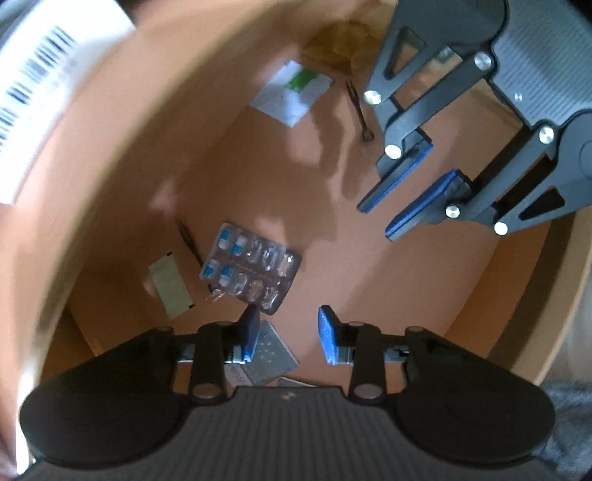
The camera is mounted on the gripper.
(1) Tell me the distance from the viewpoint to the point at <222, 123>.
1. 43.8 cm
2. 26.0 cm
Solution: 2
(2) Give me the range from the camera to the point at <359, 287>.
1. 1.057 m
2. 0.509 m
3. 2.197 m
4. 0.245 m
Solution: 4
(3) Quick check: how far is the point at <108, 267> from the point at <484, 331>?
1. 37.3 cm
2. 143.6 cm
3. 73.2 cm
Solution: 1
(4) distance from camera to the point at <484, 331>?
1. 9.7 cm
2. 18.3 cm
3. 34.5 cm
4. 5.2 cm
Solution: 2
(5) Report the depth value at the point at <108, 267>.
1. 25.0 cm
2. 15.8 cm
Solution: 1
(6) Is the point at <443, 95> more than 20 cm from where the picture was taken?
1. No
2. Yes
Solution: 1
